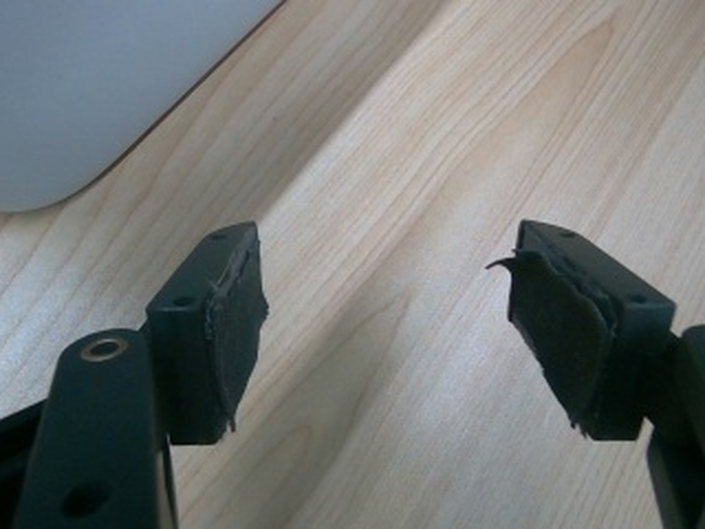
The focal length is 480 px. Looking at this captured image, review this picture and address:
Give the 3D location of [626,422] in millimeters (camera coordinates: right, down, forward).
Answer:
(44, 25, 76)

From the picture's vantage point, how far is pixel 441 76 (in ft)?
0.56

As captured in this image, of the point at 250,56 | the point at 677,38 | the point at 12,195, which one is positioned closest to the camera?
the point at 12,195

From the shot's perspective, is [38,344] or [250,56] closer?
[38,344]

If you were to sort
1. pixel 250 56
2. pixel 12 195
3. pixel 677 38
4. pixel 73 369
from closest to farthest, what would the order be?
1. pixel 73 369
2. pixel 12 195
3. pixel 250 56
4. pixel 677 38

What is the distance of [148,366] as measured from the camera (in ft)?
0.22

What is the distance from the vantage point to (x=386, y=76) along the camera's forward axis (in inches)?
6.59

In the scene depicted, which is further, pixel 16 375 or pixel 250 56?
pixel 250 56

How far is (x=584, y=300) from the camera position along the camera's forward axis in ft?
0.25

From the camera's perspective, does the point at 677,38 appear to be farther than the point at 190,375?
Yes

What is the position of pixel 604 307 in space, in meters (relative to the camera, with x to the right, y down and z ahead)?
(0.038, 0.007, 0.072)

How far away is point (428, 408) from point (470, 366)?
0.060 feet

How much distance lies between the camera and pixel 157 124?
5.96 inches

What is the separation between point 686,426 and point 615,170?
13.0 centimetres

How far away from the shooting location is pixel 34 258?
13.5 centimetres

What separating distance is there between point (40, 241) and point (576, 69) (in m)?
0.19

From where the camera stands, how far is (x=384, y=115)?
0.536 ft

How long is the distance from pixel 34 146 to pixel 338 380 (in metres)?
0.10

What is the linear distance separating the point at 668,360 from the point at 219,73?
14.8cm

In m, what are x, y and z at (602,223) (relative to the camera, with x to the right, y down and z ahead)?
(0.087, -0.014, 0.165)

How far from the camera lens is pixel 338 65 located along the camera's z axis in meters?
0.17

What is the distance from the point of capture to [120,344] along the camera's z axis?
0.07m

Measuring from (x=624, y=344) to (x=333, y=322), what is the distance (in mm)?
86
